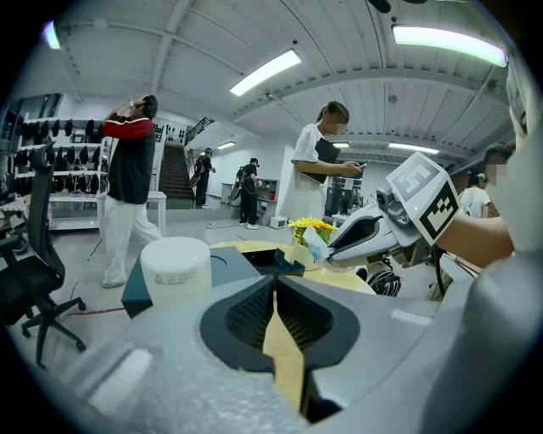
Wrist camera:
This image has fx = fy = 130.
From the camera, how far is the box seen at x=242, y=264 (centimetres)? Roughly 27.2 cm
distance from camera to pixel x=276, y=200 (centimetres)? Roughly 345.8 cm
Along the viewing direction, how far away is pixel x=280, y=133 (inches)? Roughly 130.9 in
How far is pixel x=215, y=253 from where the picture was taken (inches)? Roughly 11.2 in
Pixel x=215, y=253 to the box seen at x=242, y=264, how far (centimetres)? Roughly 7.0 cm
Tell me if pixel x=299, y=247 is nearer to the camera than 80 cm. Yes
